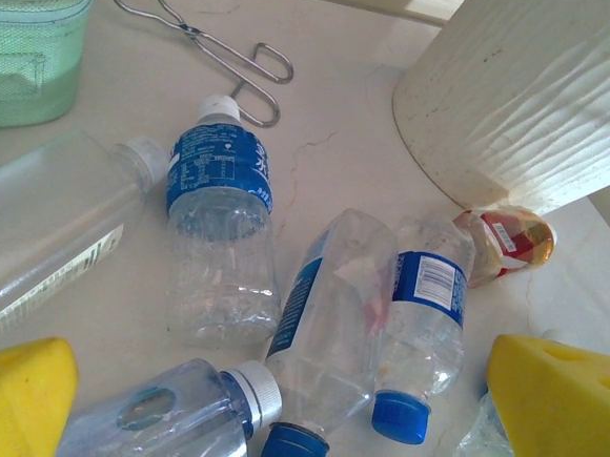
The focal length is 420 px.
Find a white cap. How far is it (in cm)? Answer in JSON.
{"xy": [256, 380], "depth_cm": 19.8}
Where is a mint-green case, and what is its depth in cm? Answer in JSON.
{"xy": [13, 9], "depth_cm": 18.9}
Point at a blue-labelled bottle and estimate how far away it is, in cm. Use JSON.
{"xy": [197, 410], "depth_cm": 17.5}
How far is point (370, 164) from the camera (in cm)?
39.2
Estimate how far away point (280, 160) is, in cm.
34.2
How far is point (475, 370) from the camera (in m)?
0.32
